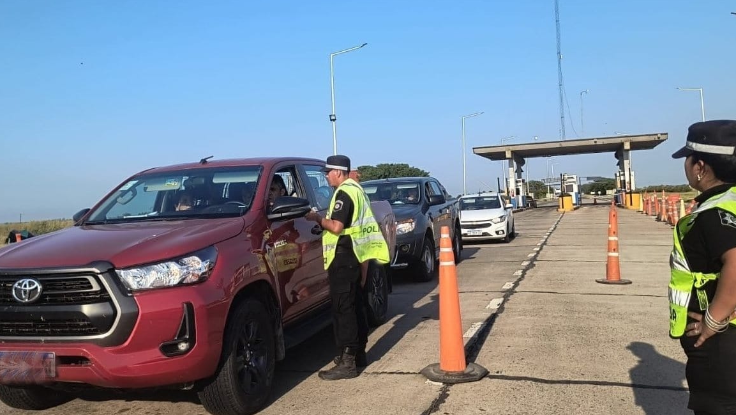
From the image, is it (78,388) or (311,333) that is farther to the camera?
(311,333)

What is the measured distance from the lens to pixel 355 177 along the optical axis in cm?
634

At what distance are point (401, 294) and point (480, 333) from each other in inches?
126

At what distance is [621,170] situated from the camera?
5847 cm

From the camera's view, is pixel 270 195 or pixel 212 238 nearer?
pixel 212 238

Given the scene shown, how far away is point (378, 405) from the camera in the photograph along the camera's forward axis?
186 inches

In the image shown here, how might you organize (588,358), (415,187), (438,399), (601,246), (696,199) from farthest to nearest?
1. (601,246)
2. (415,187)
3. (588,358)
4. (438,399)
5. (696,199)

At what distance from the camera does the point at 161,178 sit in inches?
233

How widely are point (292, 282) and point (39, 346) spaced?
6.52ft

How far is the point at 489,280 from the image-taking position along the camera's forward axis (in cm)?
1109

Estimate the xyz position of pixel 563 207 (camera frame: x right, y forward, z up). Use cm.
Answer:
(1336, 4618, 0)

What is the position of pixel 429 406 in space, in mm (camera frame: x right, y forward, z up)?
(427, 4658, -1372)

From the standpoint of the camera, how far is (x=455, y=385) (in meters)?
5.13

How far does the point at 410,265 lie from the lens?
10961mm

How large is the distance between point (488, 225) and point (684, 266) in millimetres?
16331

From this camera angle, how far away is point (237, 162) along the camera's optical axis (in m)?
6.03

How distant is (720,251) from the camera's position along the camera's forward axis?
2478mm

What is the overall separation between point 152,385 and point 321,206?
286cm

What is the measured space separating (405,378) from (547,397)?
1125 millimetres

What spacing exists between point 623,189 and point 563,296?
52202 mm

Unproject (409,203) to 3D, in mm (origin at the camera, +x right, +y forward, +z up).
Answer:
(722, 11725, 78)

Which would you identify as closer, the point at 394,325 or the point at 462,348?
the point at 462,348

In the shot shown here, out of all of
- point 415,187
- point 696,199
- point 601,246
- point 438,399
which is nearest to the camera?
point 696,199
